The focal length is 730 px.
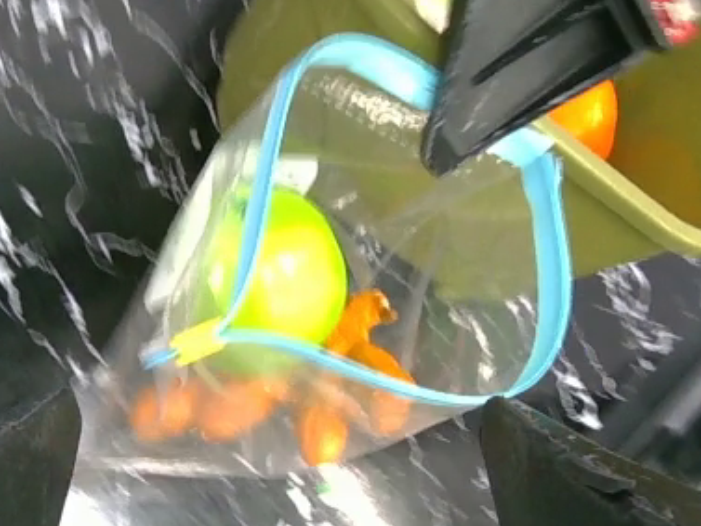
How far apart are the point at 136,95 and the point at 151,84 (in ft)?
0.04

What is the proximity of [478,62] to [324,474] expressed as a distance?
230mm

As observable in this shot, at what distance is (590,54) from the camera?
26.6 cm

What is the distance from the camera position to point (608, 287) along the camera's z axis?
22.54 inches

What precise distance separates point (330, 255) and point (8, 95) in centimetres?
19.6

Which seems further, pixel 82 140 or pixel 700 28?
pixel 700 28

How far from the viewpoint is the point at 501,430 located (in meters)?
0.14

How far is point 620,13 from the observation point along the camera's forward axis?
0.25 meters

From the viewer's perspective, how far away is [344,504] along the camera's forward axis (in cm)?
38.7

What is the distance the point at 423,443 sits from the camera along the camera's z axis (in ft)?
1.41

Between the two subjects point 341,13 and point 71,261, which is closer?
point 341,13

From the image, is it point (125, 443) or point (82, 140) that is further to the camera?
point (82, 140)

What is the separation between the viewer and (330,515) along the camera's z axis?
38.0 cm

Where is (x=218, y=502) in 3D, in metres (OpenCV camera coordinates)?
(-0.066, 0.120, 0.350)

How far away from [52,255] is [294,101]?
0.15 meters

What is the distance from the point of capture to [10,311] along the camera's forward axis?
328 millimetres

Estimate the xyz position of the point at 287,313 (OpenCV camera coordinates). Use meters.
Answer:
(-0.026, 0.020, 0.289)
